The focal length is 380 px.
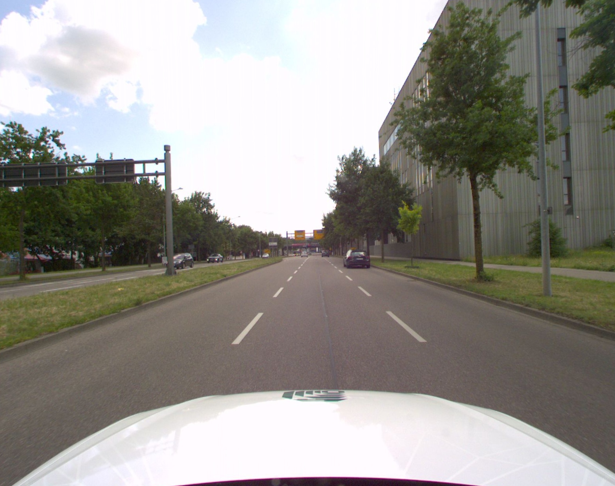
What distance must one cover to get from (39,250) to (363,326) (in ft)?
157

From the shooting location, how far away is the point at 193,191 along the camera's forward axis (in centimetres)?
6487

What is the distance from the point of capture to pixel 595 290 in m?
10.8

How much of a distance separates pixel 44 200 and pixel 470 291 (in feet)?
92.6

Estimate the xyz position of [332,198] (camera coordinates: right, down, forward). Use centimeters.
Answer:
(281, -503, 4322)

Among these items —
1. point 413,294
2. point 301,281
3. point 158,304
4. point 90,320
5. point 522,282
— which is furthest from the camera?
point 301,281

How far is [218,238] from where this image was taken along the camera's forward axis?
76730 mm

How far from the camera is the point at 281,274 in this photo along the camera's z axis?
2251 centimetres

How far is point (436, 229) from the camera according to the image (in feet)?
132

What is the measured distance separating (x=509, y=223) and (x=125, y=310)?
33.6m

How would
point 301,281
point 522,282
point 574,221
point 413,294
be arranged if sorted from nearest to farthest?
point 413,294, point 522,282, point 301,281, point 574,221

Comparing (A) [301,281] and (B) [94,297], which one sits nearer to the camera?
(B) [94,297]

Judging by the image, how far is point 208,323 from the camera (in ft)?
25.5

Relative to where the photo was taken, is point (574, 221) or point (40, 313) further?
point (574, 221)

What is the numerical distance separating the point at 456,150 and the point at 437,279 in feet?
17.7

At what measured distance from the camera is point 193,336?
21.8 feet

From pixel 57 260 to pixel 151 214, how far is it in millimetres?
12922

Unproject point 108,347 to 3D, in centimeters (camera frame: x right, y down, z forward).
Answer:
(-310, 161, 593)

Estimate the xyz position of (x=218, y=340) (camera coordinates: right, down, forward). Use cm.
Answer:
(-149, 161, 639)

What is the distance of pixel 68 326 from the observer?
6897mm

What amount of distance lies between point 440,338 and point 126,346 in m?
5.03

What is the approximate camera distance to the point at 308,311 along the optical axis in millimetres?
9188

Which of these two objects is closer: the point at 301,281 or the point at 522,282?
the point at 522,282
